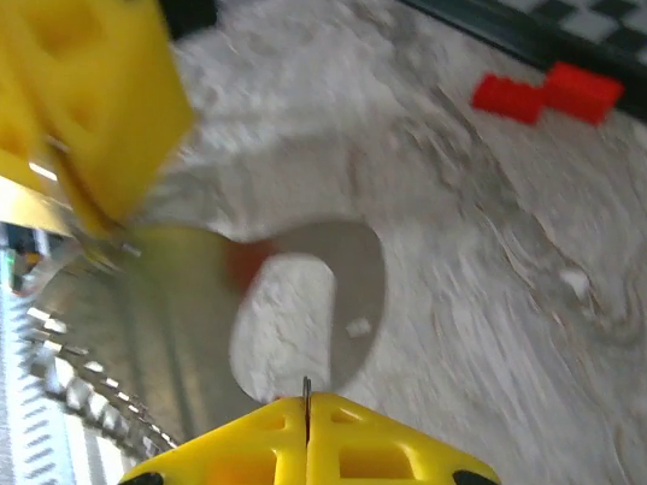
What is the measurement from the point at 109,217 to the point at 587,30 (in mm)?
530

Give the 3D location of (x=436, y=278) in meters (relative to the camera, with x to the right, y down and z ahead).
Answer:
(0.088, 0.028, 0.372)

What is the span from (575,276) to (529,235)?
1.83 inches

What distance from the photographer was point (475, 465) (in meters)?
0.07

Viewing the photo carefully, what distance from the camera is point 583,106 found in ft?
1.46

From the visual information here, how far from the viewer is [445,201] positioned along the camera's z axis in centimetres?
41.4

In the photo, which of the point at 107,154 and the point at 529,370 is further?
the point at 529,370

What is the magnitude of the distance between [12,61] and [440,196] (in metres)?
0.38

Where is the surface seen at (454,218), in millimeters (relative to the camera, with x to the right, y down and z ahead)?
(111, -20, 404)

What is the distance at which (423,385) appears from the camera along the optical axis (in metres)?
0.33

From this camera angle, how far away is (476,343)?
0.34 m

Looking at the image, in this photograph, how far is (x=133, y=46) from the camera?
3.04 inches

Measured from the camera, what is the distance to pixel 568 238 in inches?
15.11

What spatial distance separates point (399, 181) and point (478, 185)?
2.72 inches

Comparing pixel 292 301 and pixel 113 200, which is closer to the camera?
pixel 113 200

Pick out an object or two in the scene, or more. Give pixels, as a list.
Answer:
- keyring (356,276)

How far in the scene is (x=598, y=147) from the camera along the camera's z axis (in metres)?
0.44

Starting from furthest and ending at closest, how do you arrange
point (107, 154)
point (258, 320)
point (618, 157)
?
point (618, 157) > point (258, 320) > point (107, 154)
